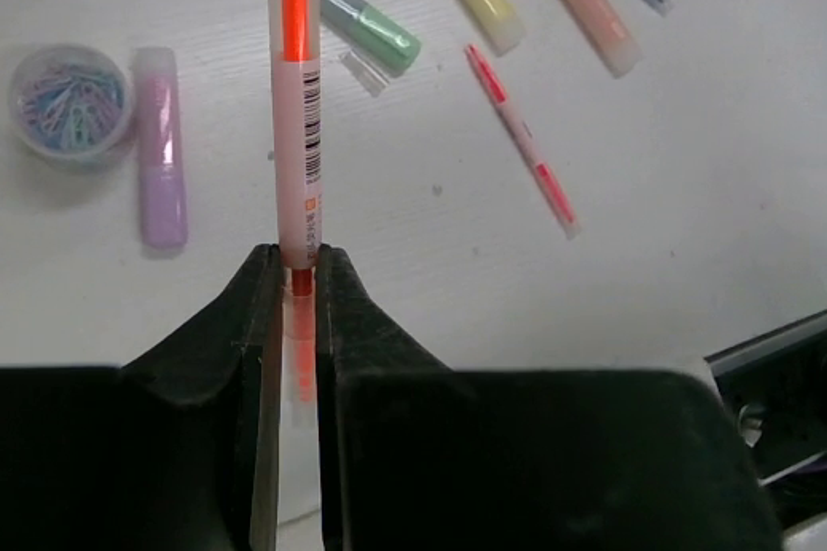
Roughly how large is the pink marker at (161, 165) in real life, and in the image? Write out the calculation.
Actual span ~ 11.9 cm
Opposite edges: (156, 48), (165, 247)
Span in pixels = sqrt((165 - 156)**2 + (247 - 48)**2) = 199 px
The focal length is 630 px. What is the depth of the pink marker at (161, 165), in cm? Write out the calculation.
Distance from the camera = focal length * actual span / span in pixels = 630 * 11.9 / 199 = 37.7 cm
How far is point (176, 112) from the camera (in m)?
0.36
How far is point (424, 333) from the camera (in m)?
0.39
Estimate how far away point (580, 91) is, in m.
0.43
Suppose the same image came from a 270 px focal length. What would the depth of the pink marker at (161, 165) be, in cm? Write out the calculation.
Distance from the camera = focal length * actual span / span in pixels = 270 * 11.9 / 199 = 16.1 cm
